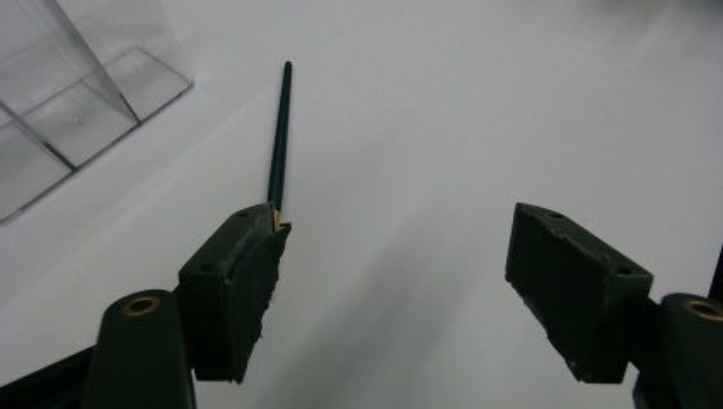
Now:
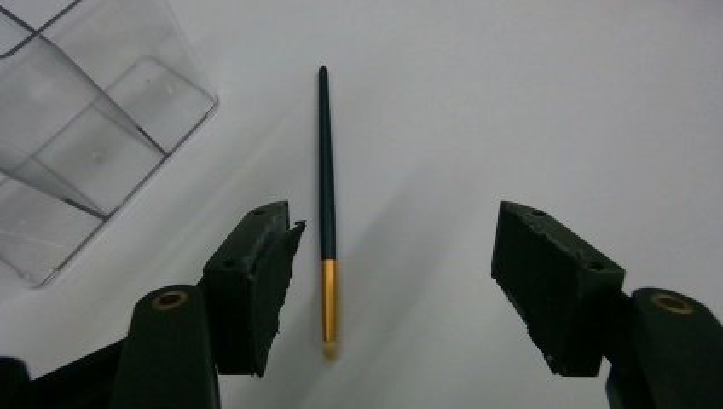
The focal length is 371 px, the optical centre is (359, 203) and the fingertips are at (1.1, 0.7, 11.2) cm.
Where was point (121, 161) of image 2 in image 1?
[98, 125]
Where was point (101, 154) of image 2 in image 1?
[81, 119]
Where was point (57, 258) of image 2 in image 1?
[23, 199]
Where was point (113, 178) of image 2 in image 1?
[87, 138]
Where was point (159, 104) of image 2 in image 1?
[141, 83]
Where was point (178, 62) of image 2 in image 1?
[163, 53]
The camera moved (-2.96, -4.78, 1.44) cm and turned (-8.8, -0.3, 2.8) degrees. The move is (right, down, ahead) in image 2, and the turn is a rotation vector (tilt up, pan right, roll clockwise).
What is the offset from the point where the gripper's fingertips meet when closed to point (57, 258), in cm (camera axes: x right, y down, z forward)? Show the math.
Match in image 1: (23, 199)
Lens distortion: small
Corrected for the turn = (23, 199) rotated by (8.8, 0.3, -2.8) degrees = (22, 158)
Parallax in y = 158 - 258 = -100 px
Pixels from centre = 158 - 203 = -45 px
Depth = (focal length * move down - pixels from centre * move ahead) / parallax = (371 * (-4.78) - (-45) * 1.44) / (-100) = (-1773.38 - (-64.8)) / (-100) = -1708.58 / (-100) = 17.1 cm
Right of the camera ≈ -14.2 cm
Down from the camera ≈ 2.5 cm
Offset = (right, down, depth) - fingertips = (-14.2, 2.5, 17.1) - (1.1, 0.7, 11.2) = (-15.3, 1.8, 5.9) cm
Between the fingers? no
